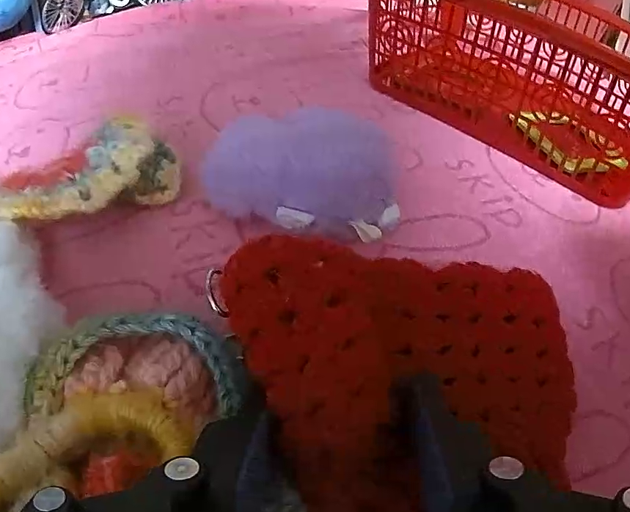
The camera is separated from the pink rabbit-print cloth seen at (127, 83) by 10 inches.
In this image, the depth of the red plastic lattice basket seen at (530, 68) is roughly 7 inches.
The scene depth at the fluffy lilac pom-pom seen at (303, 174) is 6 inches.
Between the multicoloured crocheted round seen at (127, 435) and the red plastic lattice basket seen at (530, 68), the distance is 9 inches.
From the camera's viewpoint, the farther of the spot at pixel (571, 47) and the spot at pixel (302, 343) is the spot at pixel (571, 47).
The actual distance between the pink rabbit-print cloth seen at (127, 83) and the fluffy lilac pom-pom seen at (303, 174) is close to 7 inches.
